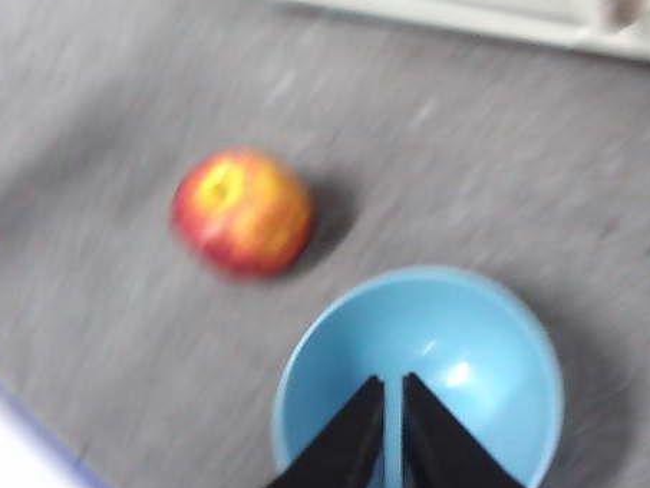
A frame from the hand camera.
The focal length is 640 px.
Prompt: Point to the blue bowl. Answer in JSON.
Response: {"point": [472, 392]}

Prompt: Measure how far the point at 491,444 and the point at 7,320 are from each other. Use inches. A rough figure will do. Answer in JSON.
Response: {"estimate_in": 14}

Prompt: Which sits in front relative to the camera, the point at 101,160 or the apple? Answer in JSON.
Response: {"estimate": "apple"}

